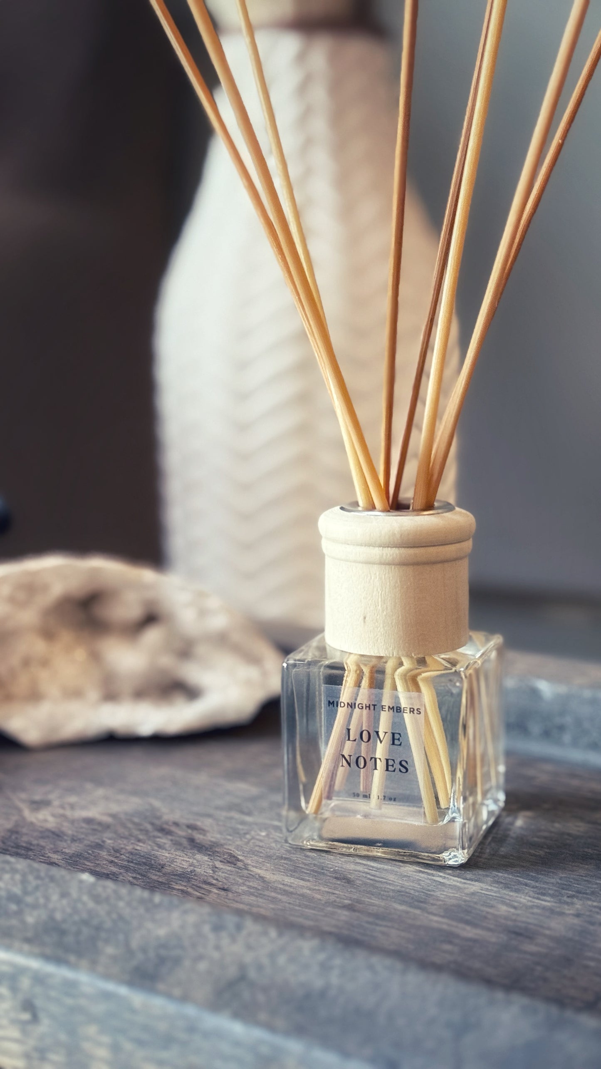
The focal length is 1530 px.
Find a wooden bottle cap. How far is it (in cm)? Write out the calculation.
Location: (397, 579)
Edges: (340, 649), (455, 507)
Span in the image = √((455 − 340)² + (649 − 507)²) = 183 px
True span ≈ 4.7 cm
Distance from the camera = focal length × true span ÷ span in the image = 1530 × 4.7 ÷ 183 = 39.3 cm
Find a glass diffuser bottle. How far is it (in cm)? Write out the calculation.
Location: (395, 697)
Edges: (388, 854), (398, 511)
Span in the image = √((398 − 388)² + (854 − 511)²) = 343 px
True span ≈ 9.0 cm
Distance from the camera = focal length × true span ÷ span in the image = 1530 × 9.0 ÷ 343 = 40.1 cm
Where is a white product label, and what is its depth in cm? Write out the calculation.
Location: (374, 745)
Edges: (358, 688), (392, 804)
Span in the image = √((392 − 358)² + (804 − 688)²) = 121 px
True span ≈ 3.2 cm
Distance from the camera = focal length × true span ÷ span in the image = 1530 × 3.2 ÷ 121 = 40.5 cm
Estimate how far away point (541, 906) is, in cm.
38.0
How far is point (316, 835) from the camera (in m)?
0.415
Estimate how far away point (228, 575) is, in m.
0.597
